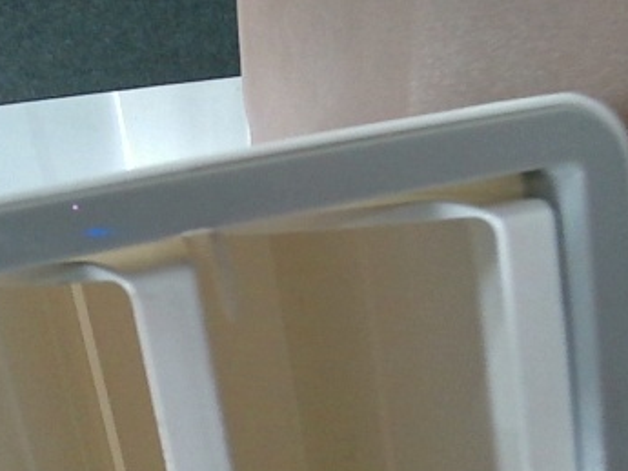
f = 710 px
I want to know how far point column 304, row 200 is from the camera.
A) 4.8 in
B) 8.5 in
A
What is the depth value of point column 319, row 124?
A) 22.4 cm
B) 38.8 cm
B
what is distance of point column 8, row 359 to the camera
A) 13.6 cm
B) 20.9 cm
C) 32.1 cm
B
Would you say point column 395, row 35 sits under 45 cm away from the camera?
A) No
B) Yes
B
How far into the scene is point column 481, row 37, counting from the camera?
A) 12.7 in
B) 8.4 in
B
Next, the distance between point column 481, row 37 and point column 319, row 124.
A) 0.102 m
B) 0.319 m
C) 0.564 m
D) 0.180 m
D
